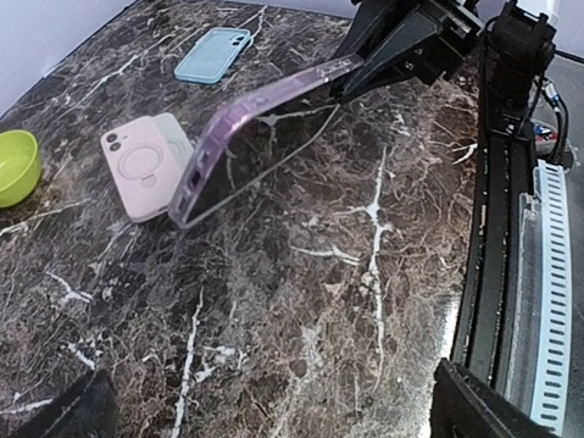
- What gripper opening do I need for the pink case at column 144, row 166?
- Something like 7 cm.
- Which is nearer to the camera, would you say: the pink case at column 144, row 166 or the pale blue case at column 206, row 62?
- Going with the pink case.
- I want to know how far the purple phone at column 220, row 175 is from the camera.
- The camera is 20 cm from the purple phone at column 220, row 175.
